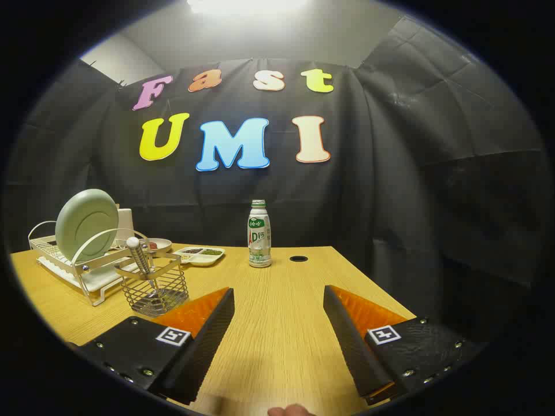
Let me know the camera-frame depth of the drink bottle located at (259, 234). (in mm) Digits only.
452

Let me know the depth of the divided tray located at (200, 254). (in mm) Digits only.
512

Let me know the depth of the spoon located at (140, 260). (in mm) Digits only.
159

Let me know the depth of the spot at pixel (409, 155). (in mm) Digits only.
580

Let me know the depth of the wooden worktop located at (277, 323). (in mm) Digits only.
203

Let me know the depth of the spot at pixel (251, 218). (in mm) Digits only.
458

